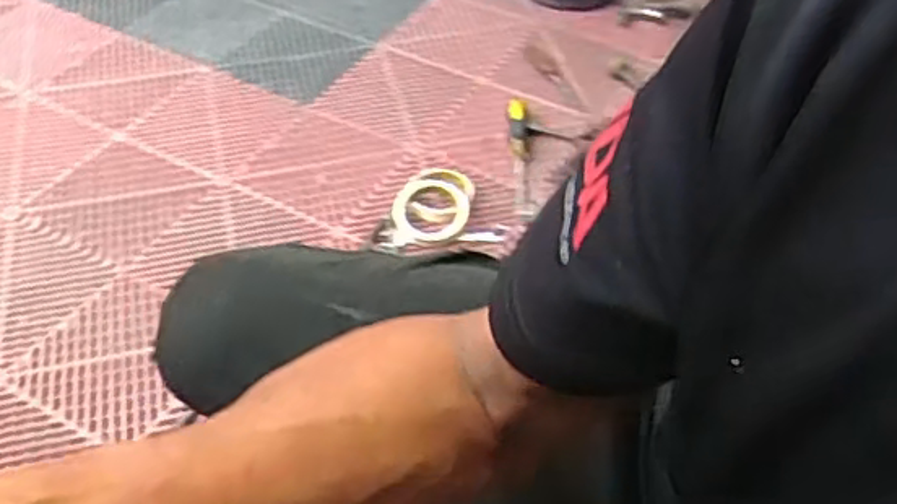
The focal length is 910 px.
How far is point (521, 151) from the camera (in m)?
1.259
